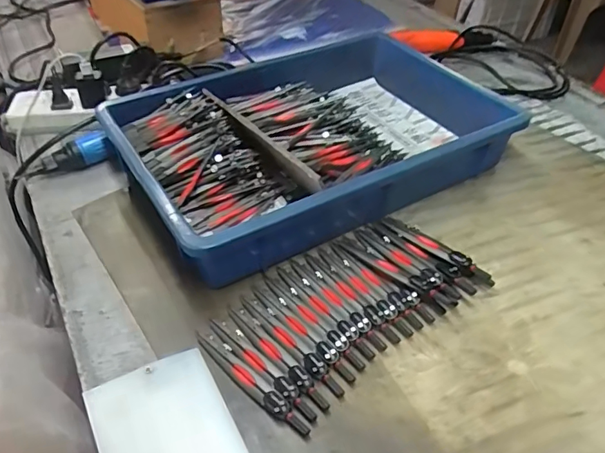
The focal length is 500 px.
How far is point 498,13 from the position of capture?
223.2cm

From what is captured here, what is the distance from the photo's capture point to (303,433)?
370 millimetres

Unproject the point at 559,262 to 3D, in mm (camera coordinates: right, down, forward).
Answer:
(264, 37, 514)

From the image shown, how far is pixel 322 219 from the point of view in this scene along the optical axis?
18.90 inches

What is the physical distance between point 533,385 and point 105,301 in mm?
378

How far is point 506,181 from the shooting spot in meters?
0.604

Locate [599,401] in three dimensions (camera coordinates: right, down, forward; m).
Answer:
(0.236, 0.140, 0.399)

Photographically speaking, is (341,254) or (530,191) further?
(530,191)

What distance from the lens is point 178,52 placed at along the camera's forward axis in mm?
797

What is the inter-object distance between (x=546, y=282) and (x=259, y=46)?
2.108 feet

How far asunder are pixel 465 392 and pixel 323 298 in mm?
143

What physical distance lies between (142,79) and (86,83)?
0.237 ft

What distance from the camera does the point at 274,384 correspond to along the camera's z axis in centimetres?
39.2

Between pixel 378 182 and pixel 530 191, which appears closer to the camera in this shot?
pixel 378 182

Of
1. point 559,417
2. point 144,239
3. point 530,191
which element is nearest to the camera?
point 559,417

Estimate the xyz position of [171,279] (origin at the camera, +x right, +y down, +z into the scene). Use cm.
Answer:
(-12.6, 5.1, 48.3)

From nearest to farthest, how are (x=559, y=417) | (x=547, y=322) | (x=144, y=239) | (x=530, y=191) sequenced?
(x=559, y=417) → (x=547, y=322) → (x=144, y=239) → (x=530, y=191)

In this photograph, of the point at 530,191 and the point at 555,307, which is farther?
the point at 530,191

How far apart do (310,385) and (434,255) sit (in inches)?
7.17

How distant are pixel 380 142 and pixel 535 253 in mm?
202

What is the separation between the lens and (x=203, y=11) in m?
0.779

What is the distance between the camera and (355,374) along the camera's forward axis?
1.338ft

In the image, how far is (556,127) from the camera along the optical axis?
2.265 ft
